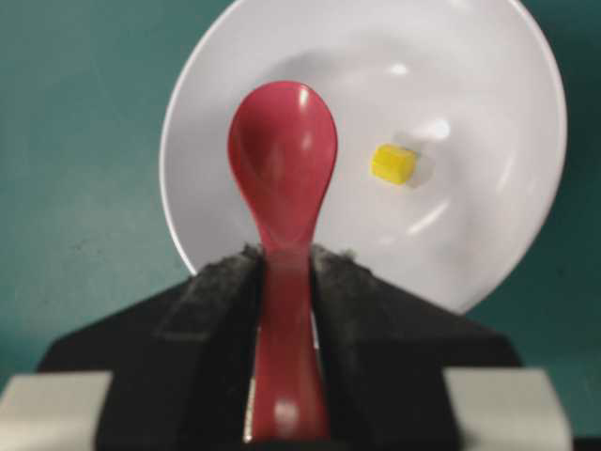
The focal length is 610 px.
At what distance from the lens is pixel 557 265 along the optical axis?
9.79 inches

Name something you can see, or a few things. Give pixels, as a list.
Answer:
- spoon [282,178]

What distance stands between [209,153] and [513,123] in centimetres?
12.0

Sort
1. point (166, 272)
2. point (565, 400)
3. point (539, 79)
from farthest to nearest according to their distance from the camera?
1. point (166, 272)
2. point (565, 400)
3. point (539, 79)

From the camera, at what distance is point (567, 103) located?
251 mm

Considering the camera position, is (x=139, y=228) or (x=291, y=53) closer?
(x=291, y=53)

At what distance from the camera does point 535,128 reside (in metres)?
0.209

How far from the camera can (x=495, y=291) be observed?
257 millimetres

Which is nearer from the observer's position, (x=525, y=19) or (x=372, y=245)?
(x=525, y=19)

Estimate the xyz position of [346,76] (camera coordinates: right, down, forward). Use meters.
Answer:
(0.022, -0.070, 0.272)

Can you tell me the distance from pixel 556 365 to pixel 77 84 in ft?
0.910

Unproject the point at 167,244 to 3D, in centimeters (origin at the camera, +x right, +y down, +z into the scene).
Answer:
(-6.7, 0.5, 31.7)

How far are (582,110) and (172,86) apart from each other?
0.195 meters

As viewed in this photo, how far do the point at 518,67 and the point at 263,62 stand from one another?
10.9 cm

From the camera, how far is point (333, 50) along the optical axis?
0.269m

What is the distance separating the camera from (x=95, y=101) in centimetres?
33.1

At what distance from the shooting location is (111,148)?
1.077ft

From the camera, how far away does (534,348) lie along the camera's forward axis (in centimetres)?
24.9
